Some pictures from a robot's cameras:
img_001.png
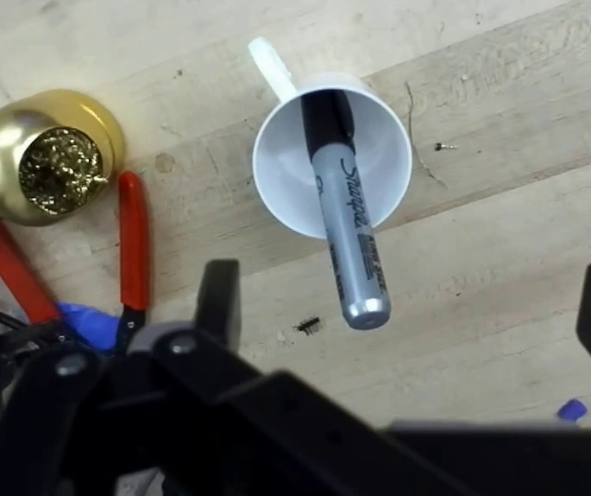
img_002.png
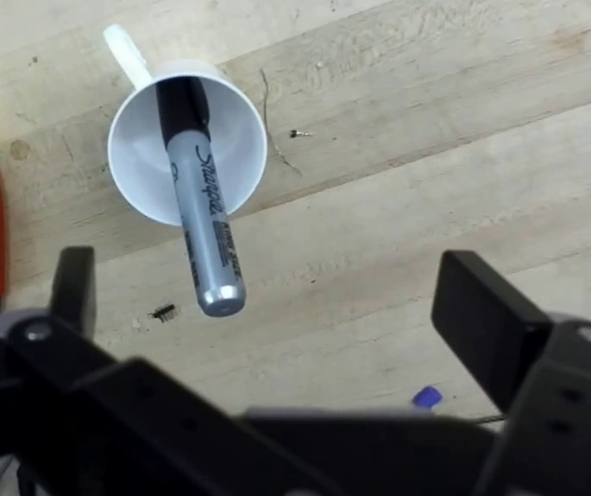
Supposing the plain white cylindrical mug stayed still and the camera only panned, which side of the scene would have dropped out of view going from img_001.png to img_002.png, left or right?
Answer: left
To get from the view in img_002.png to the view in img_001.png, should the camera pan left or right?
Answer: left
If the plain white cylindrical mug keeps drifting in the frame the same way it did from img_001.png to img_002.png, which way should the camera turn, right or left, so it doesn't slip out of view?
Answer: left
